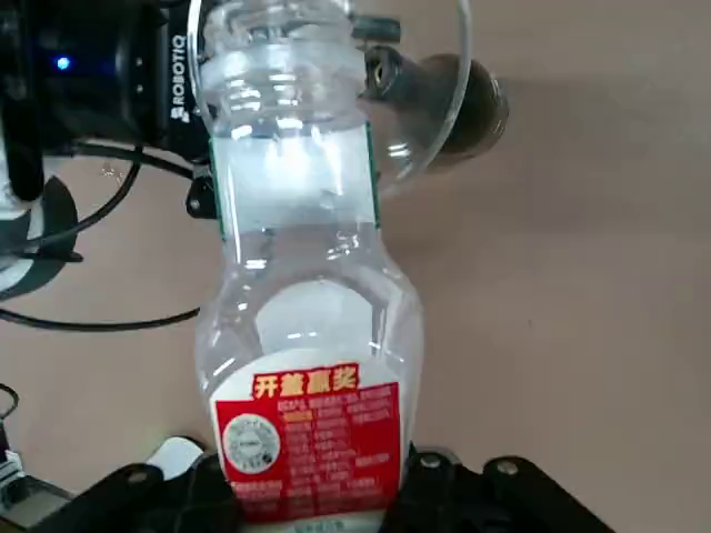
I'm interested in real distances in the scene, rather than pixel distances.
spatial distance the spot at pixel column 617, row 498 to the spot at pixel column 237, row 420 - 59.6 cm
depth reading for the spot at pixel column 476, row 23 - 46.4 cm
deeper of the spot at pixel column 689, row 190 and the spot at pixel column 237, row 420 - the spot at pixel column 689, row 190
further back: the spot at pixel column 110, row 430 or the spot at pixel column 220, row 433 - the spot at pixel column 110, row 430
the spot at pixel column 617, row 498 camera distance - 51.6 cm
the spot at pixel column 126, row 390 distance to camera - 85.0 cm
